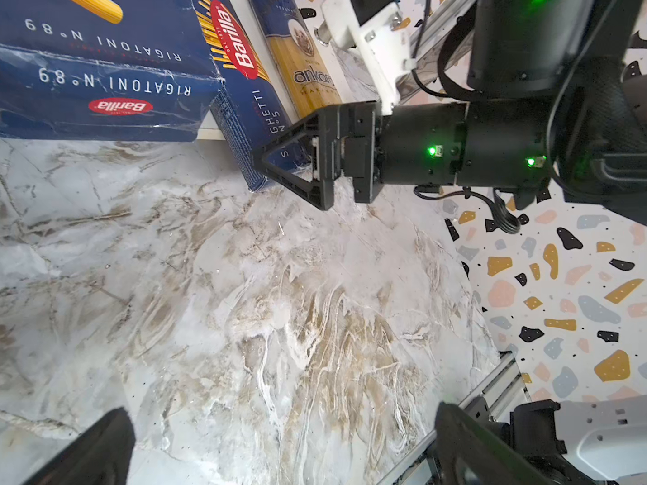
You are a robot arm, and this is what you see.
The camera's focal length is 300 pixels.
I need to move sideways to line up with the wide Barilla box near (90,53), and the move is 11 cm to the left.
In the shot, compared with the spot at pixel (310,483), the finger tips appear higher.
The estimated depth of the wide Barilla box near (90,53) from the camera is 18 cm.
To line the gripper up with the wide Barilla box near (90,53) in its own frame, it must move 10 cm up.
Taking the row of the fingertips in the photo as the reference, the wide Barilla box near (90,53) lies above it.
